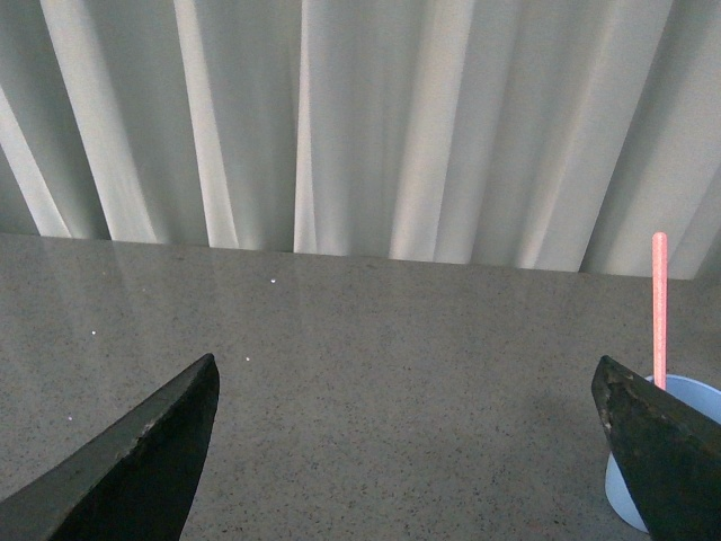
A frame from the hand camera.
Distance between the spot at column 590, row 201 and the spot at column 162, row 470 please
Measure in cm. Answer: 64.1cm
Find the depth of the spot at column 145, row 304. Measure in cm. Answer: 56.7cm
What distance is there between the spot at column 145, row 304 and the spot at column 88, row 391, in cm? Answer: 14.7cm
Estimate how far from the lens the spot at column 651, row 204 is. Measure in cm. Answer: 59.9cm
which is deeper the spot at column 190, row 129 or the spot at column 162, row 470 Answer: The spot at column 190, row 129
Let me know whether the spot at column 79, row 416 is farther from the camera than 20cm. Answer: Yes
